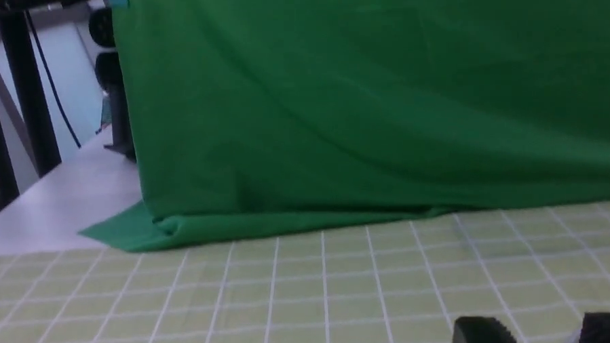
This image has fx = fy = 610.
How far away from the viewer does the point at x=287, y=88 sit?

about 0.629 m

The point at x=121, y=145 is how far from the point at x=418, y=150?

about 0.535 m

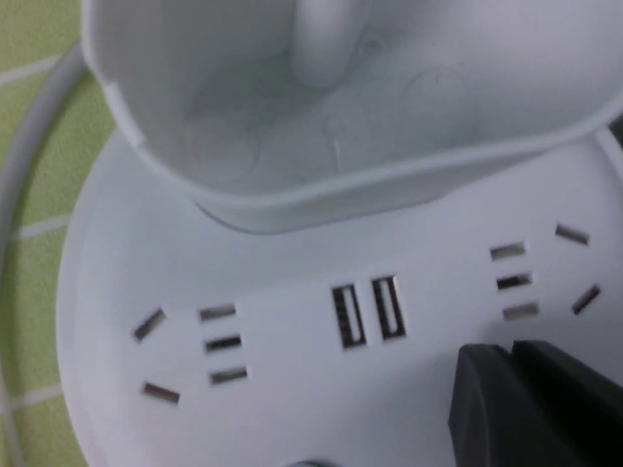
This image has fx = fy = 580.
How far away from the viewer does the point at x=621, y=442 sit?

about 0.086 m

The point at x=455, y=380 is how far from the point at x=621, y=442?

about 0.035 m

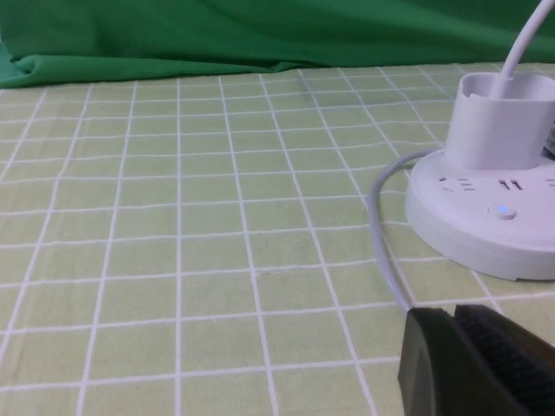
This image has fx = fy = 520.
How far away from the viewer does the point at x=437, y=32 sit?

about 0.620 m

The point at x=437, y=32 is how far from the point at x=110, y=397?

about 0.541 m

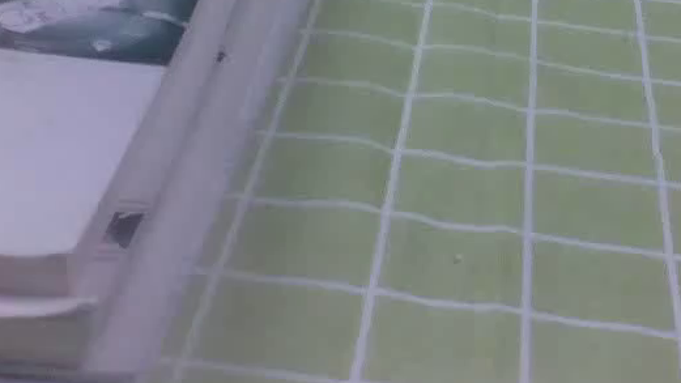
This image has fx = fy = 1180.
How far away from the viewer does the point at x=233, y=331 sit?

about 0.336 m

The point at x=20, y=279 is how far from the point at x=654, y=203?

about 0.207 m

